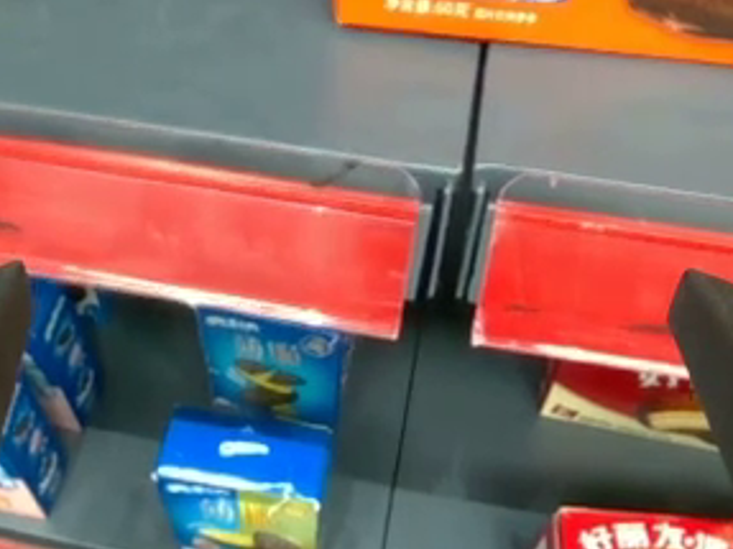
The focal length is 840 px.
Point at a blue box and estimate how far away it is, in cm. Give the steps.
Position in the image: (241, 471)
Opposite edges: (154, 476), (323, 502)
Apparent size = √((323 - 154)² + (502 - 476)²) = 171 px
True size ≈ 9.9 cm
Distance = focal length × true size / apparent size = 840 × 9.9 / 171 = 48.6 cm
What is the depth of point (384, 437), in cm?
62.2
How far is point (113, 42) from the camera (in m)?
0.251
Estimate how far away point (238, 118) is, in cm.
23.1
